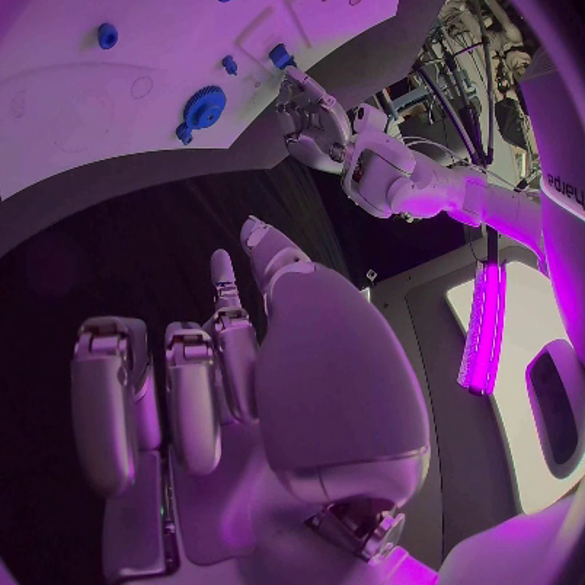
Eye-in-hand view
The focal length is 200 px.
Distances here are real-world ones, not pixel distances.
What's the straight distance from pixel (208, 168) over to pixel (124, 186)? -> about 22.4 cm
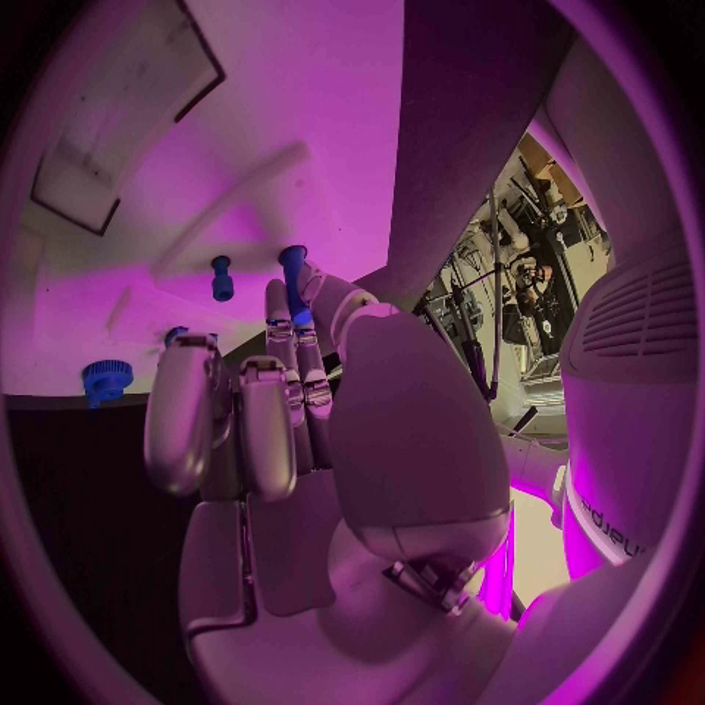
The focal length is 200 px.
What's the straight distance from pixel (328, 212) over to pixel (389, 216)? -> about 6.2 cm
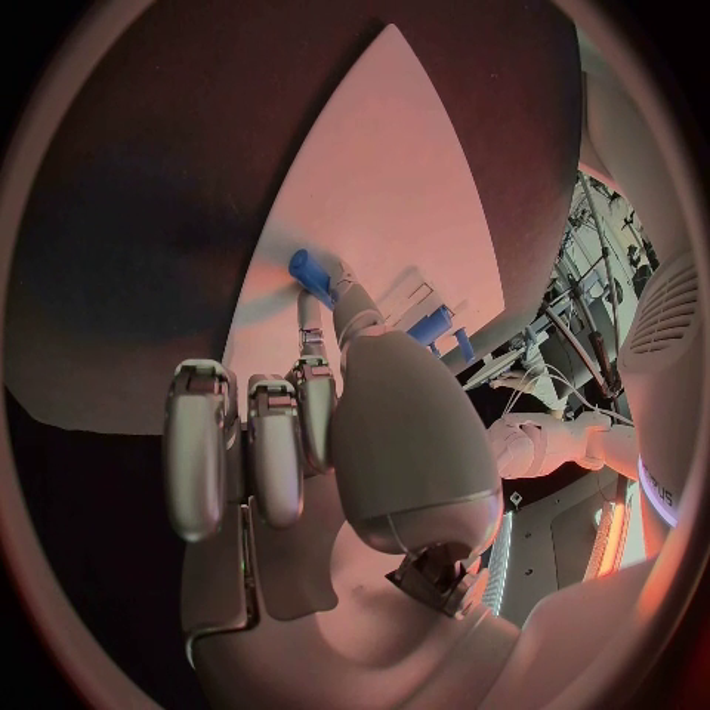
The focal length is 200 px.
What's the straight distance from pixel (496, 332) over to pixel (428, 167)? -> about 46.8 cm
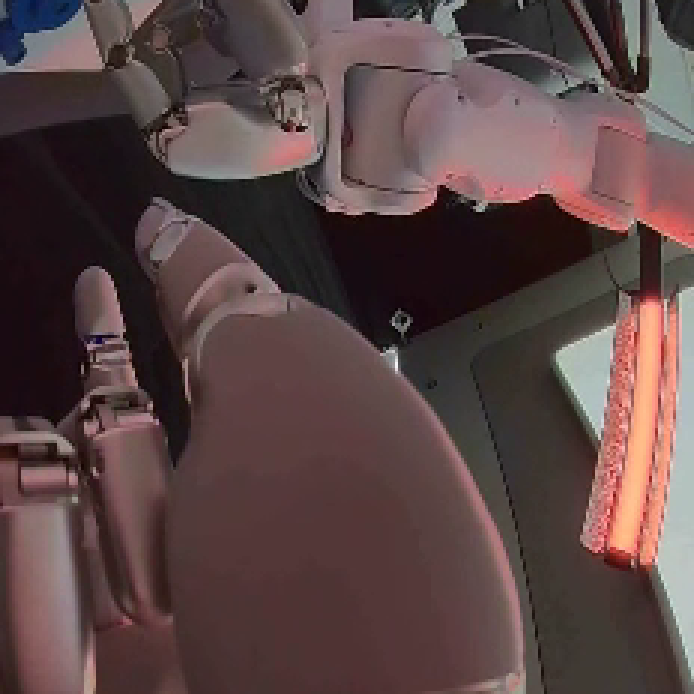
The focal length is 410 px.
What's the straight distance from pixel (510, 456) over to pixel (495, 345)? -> about 66.2 cm
